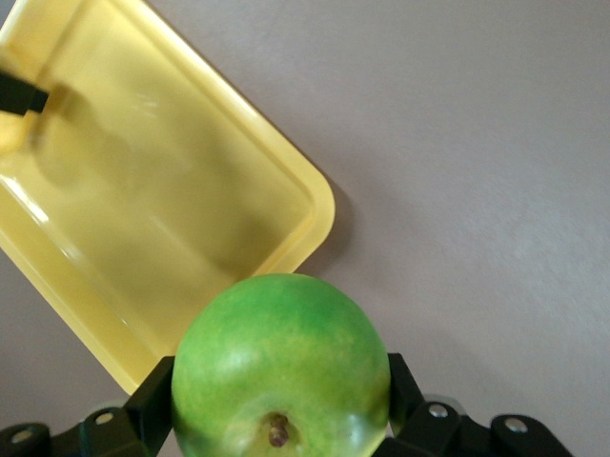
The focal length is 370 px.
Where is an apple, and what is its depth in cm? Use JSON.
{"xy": [282, 367], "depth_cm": 11.0}
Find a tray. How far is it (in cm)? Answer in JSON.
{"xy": [153, 192], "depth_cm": 33.1}
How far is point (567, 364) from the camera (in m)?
0.258
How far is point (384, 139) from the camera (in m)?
0.275
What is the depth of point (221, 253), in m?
0.319
